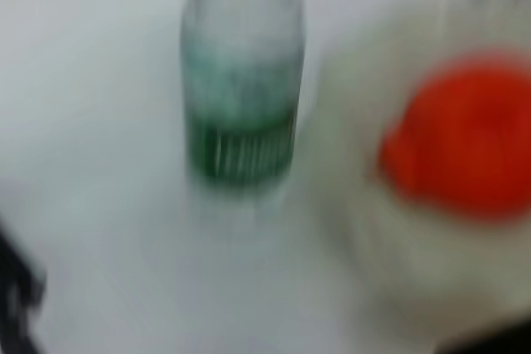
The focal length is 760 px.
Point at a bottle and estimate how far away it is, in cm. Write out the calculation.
Location: (242, 68)
Edges: (181, 30), (304, 30)
Apparent size = 304 - 181 = 123 px
Physical size ≈ 5.7 cm
Depth = focal length * physical size / apparent size = 760 * 5.7 / 123 = 35.2 cm
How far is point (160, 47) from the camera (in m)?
0.524
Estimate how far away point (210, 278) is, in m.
0.401
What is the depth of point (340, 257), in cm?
40.7
